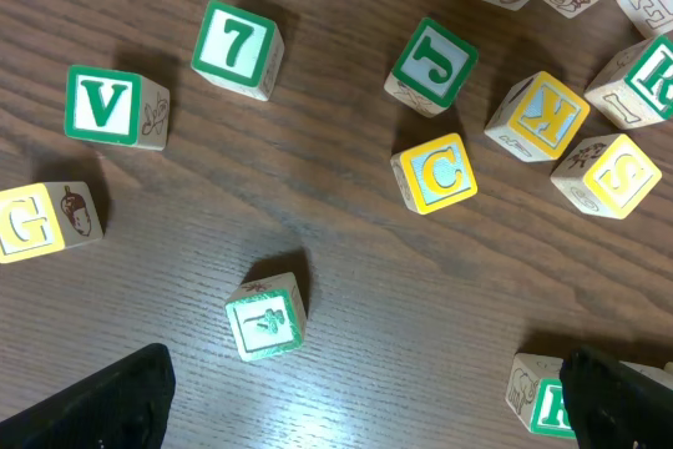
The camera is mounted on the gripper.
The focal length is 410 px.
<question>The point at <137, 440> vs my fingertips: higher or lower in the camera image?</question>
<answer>Lower.</answer>
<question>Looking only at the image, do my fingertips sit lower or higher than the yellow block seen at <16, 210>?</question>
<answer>Lower.</answer>
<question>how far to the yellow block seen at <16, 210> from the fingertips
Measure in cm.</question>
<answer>17.3 cm.</answer>
